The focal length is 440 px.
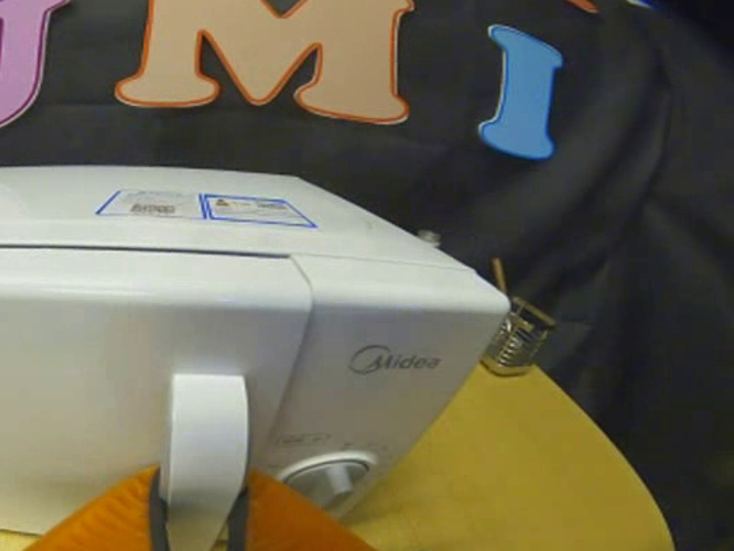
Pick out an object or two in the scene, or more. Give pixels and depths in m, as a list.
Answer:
- round dial (326, 479): 0.152 m
- white microwave oven (30, 365): 0.088 m

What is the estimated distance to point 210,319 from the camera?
103 millimetres

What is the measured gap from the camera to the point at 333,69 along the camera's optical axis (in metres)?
0.48

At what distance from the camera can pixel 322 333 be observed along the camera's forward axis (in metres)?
0.12

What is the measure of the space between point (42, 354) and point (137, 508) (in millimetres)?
58

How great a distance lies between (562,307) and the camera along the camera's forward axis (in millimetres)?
845

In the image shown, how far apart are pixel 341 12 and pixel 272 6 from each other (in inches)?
3.39

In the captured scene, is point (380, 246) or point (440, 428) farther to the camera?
point (440, 428)

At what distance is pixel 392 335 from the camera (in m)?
0.13

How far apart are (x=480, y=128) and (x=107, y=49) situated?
0.51 metres

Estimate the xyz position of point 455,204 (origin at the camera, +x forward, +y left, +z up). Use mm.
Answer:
(638, -138, 119)

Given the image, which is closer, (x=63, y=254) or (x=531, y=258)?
(x=63, y=254)

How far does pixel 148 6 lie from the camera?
367 mm

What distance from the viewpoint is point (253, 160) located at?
496 mm

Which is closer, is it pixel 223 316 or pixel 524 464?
pixel 223 316

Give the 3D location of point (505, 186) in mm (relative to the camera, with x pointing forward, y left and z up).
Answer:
(655, -230, 157)

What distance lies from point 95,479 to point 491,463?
348 millimetres

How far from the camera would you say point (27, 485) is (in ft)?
0.36
